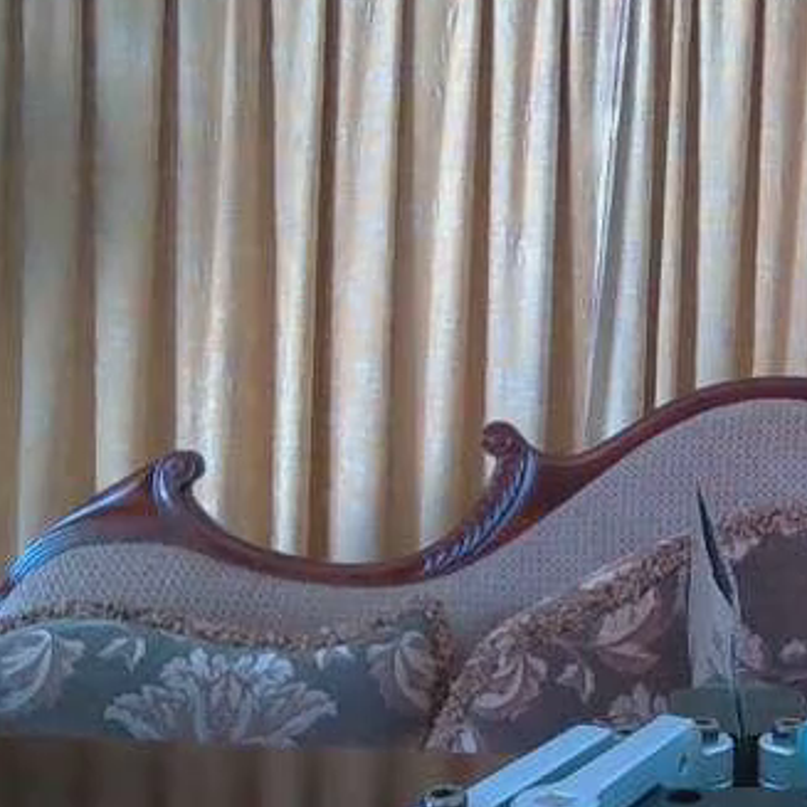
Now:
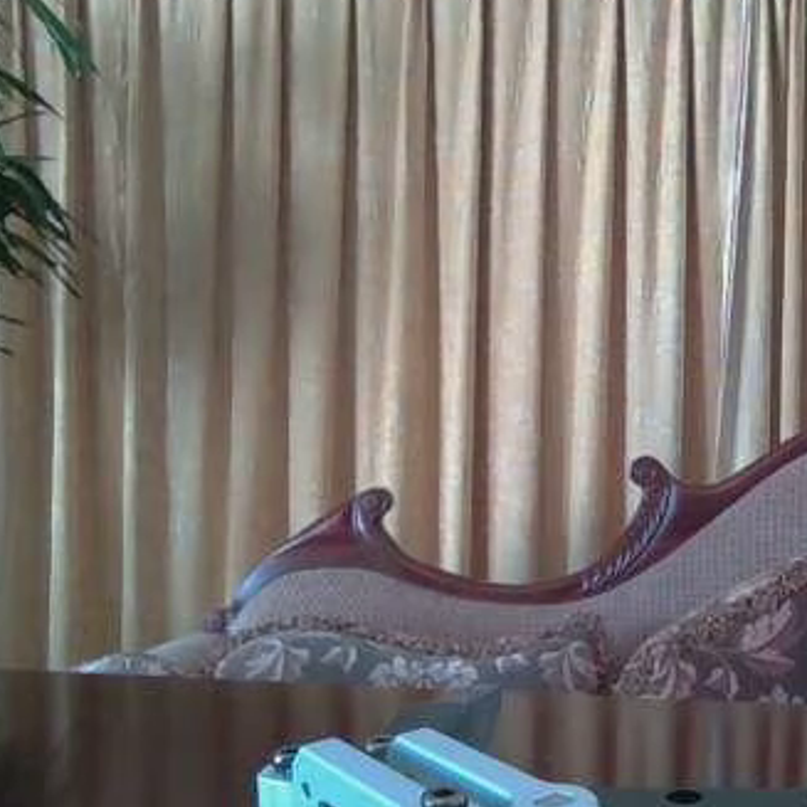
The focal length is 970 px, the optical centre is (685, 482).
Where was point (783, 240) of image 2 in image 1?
[663, 190]
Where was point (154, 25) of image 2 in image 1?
out of view
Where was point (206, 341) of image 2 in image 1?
out of view
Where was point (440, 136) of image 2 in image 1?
[277, 50]
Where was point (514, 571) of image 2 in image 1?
[357, 550]
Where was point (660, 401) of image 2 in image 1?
[523, 361]
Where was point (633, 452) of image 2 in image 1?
[489, 418]
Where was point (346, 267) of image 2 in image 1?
[164, 195]
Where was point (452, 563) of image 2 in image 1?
[286, 540]
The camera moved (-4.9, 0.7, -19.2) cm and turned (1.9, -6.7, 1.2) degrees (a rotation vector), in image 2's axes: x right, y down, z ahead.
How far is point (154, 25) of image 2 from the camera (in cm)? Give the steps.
Same point in image 1: out of view, so can't triangulate
Estimated depth: about 248.9 cm
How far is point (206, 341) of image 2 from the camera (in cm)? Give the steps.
Same point in image 1: out of view, so can't triangulate
Estimated depth: about 251.6 cm
